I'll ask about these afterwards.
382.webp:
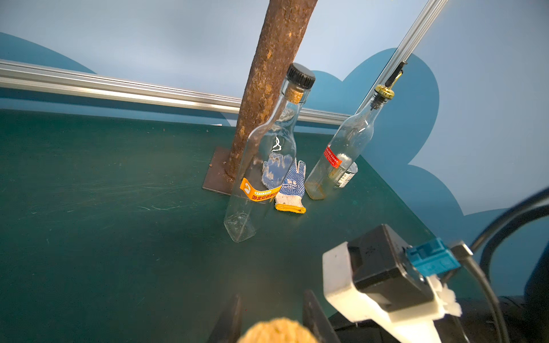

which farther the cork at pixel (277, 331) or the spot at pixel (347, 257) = the spot at pixel (347, 257)
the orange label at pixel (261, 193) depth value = 25.9cm
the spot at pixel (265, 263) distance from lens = 33.4cm
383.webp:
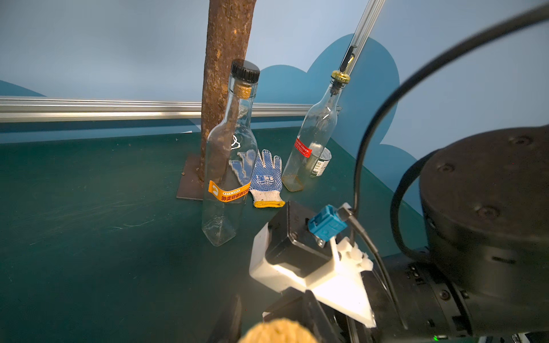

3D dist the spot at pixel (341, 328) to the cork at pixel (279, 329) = 9.9cm
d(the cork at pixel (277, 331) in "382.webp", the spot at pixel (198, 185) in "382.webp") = 35.3cm
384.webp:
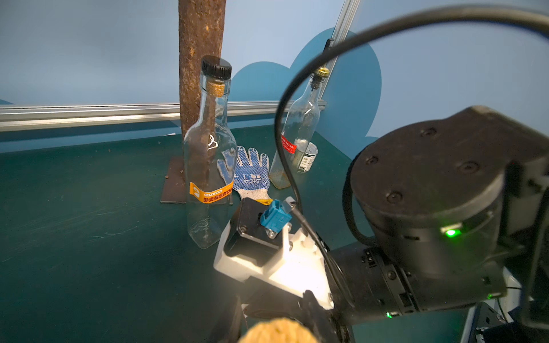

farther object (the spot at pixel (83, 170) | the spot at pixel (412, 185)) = the spot at pixel (83, 170)
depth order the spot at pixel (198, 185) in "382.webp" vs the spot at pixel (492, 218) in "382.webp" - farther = the spot at pixel (492, 218) in "382.webp"
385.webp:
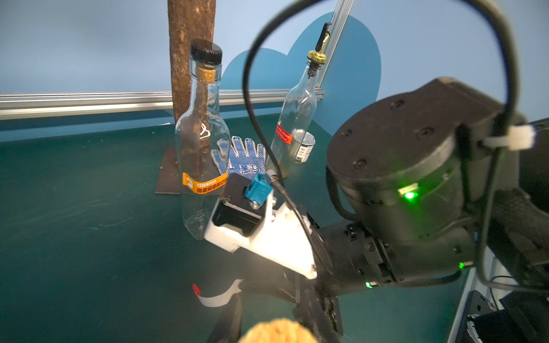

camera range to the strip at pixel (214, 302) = 27.8cm
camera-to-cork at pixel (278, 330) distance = 6.9cm
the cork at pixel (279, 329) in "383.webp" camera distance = 7.0cm
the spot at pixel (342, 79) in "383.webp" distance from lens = 34.4cm
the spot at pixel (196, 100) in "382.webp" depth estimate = 45.2cm
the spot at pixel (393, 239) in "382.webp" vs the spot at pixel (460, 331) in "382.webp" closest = the spot at pixel (393, 239) in "382.webp"
